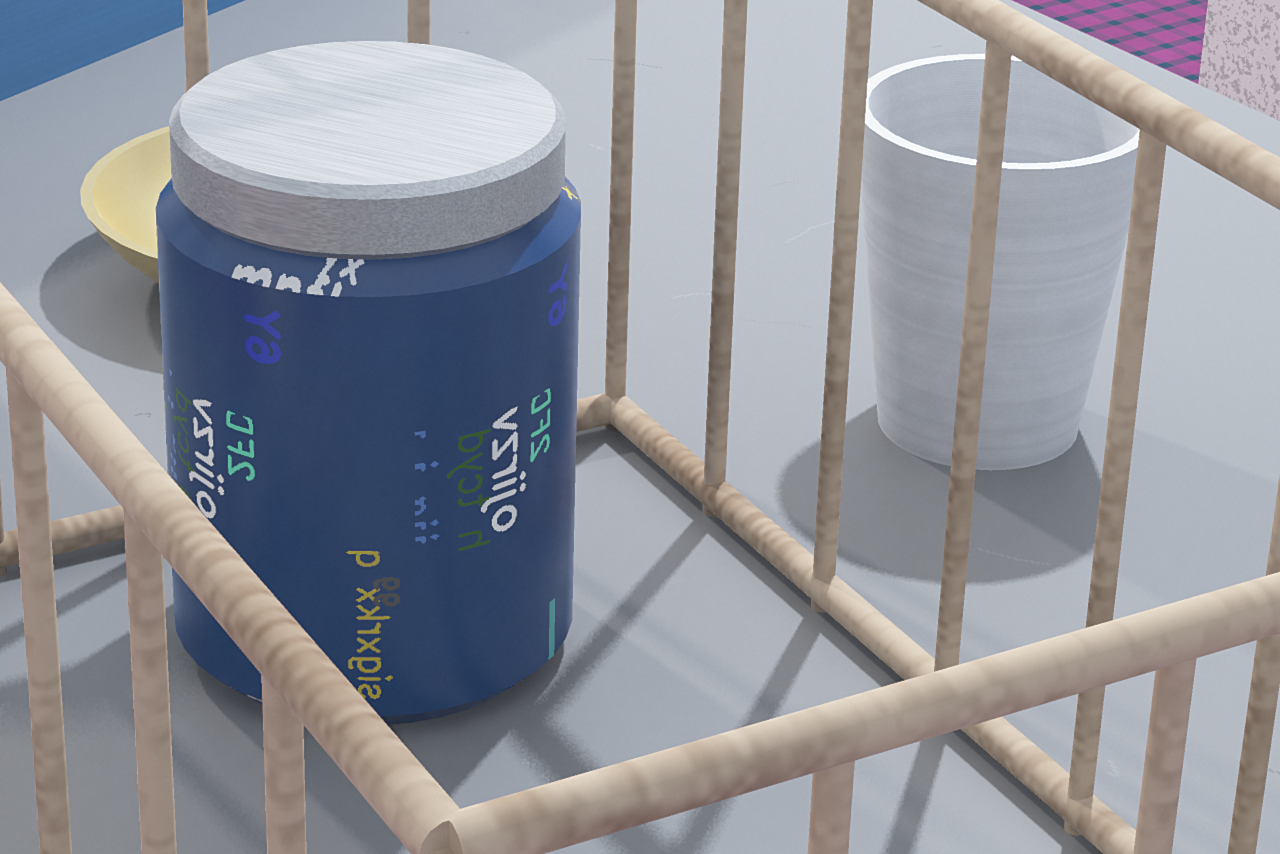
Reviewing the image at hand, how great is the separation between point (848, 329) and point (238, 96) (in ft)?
0.430

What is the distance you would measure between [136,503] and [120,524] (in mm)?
284

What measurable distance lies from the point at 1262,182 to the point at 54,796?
0.214 m

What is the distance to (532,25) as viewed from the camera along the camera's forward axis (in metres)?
0.987

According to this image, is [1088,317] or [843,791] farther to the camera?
[1088,317]

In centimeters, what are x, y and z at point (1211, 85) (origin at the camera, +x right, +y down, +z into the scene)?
(49.7, -29.7, 282.1)

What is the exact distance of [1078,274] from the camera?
719mm

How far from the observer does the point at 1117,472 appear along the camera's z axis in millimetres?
580

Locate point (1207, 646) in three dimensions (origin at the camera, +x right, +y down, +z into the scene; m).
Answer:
(0.070, 0.027, 0.399)

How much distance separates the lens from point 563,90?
941 millimetres

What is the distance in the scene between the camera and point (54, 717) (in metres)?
0.488

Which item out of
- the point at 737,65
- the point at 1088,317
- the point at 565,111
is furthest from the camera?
the point at 565,111

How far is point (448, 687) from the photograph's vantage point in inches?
25.06

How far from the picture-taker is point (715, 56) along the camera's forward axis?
3.176 ft

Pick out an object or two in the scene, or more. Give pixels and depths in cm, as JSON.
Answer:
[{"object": "jar", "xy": [377, 361], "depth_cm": 59.9}]

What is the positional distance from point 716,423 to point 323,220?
147mm

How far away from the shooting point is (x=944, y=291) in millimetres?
720

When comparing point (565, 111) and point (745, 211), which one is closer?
point (745, 211)
